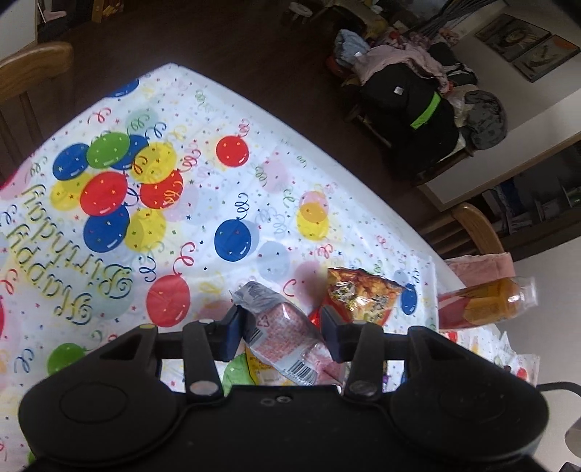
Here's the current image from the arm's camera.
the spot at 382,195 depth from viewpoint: 163 centimeters
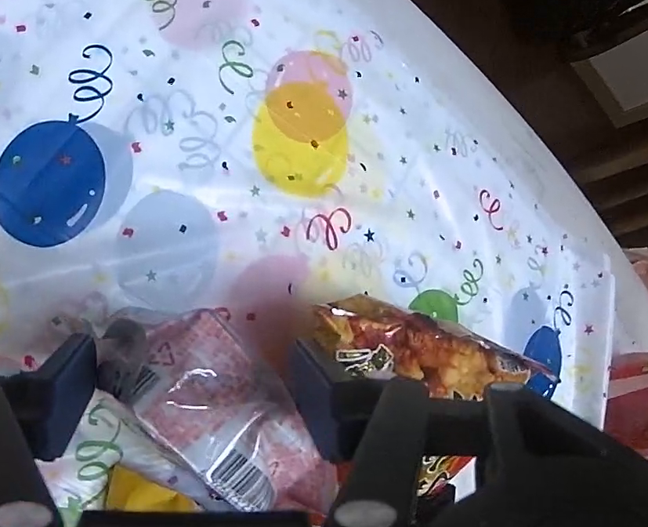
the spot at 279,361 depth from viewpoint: 22 centimeters
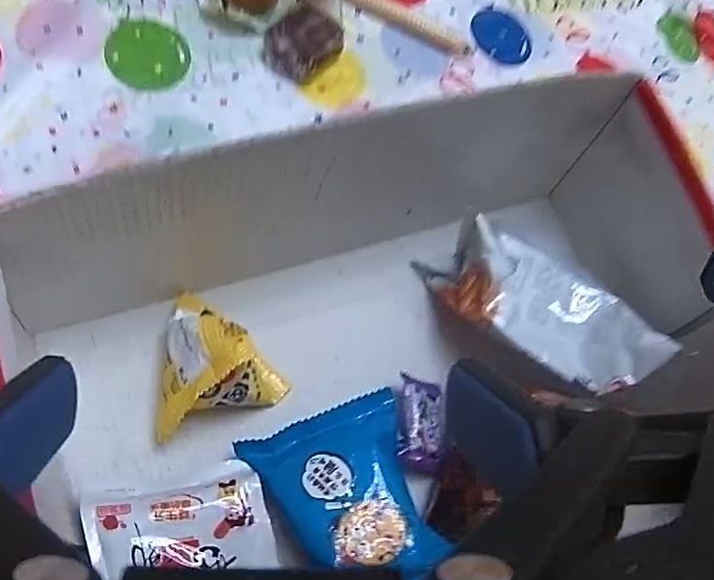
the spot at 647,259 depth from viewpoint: 32 centimeters
